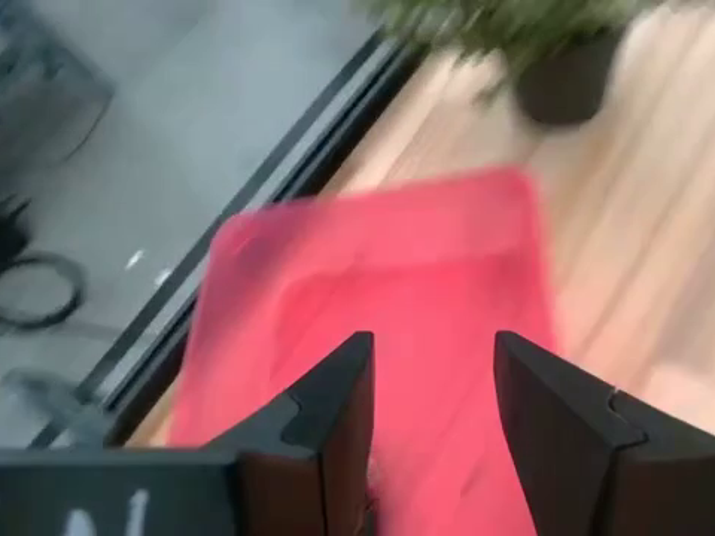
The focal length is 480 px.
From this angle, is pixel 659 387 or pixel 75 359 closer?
pixel 659 387

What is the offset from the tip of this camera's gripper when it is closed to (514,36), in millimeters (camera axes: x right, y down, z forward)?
(60, -135, 125)

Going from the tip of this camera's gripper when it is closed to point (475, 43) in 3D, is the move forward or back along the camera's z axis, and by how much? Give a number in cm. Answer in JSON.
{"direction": "forward", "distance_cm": 12.9}

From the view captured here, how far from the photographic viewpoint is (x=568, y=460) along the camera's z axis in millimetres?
69

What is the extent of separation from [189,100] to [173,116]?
3.95 inches

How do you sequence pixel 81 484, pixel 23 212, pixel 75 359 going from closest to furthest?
1. pixel 81 484
2. pixel 75 359
3. pixel 23 212

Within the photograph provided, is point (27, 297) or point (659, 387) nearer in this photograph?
point (659, 387)

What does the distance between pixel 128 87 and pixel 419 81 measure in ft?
7.815

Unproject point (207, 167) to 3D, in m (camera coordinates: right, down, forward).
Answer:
(-0.565, -0.382, 1.883)

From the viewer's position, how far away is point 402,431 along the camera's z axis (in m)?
0.272

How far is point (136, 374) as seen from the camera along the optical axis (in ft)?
1.122

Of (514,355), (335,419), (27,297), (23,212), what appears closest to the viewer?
(335,419)

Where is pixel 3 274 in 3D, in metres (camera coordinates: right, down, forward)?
(-1.403, 0.028, 2.012)

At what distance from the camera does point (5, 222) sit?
201.6 cm

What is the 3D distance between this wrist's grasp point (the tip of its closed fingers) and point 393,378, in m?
0.187

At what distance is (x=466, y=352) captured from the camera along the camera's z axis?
28.1cm

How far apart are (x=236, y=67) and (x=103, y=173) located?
28.32 inches

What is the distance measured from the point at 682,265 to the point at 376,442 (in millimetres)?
200

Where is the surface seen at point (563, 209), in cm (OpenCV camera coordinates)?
(13.3, -3.8, 30.1)

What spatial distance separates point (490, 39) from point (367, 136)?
6.87 inches

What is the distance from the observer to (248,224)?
305 mm

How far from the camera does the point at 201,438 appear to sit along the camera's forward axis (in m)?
0.270

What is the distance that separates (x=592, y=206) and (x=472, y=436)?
161mm

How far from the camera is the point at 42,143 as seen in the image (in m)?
2.392

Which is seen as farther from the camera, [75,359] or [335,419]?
[75,359]

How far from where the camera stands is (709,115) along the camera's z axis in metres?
0.294

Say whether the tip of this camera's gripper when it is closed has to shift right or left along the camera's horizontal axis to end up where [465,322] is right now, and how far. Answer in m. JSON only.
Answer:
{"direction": "right", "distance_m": 0.048}
